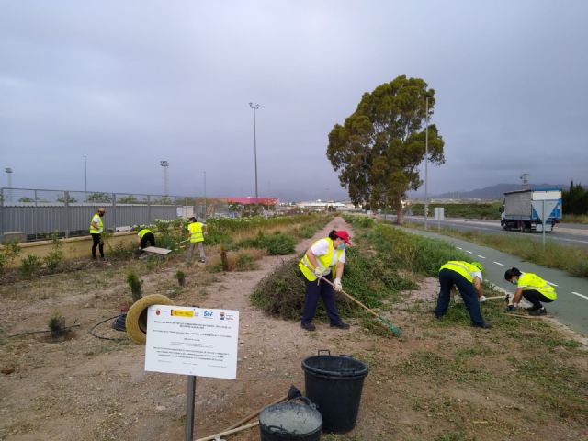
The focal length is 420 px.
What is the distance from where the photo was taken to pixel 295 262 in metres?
8.64

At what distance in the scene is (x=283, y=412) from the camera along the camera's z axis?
3.16 metres

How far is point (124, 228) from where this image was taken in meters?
17.4

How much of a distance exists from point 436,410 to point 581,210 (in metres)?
48.3

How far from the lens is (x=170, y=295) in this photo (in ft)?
28.1

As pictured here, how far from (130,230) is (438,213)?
19072 mm

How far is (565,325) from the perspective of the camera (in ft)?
22.7

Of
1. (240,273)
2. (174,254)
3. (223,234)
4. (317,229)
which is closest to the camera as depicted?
(240,273)

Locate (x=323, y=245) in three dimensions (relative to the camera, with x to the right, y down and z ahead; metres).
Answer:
(0.43, 0.36, 6.07)

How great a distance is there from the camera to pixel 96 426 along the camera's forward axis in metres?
3.63

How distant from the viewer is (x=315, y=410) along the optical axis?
10.3 feet

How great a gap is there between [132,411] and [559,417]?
12.8 feet

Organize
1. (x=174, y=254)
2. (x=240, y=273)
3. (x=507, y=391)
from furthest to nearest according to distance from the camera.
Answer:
(x=174, y=254) > (x=240, y=273) > (x=507, y=391)

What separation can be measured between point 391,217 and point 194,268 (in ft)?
202

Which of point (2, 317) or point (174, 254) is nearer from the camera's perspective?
point (2, 317)

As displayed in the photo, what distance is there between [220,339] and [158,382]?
2.17 metres

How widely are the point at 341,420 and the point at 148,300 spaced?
6.08ft

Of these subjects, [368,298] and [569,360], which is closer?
[569,360]

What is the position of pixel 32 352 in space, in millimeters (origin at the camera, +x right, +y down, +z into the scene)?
(-3354, 1692, 5441)

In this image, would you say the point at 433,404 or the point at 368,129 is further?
the point at 368,129

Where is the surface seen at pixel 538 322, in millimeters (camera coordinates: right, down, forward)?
(4017, 1666, 6957)

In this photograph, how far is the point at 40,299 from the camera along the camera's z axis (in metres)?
8.23

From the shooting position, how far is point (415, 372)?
482 centimetres
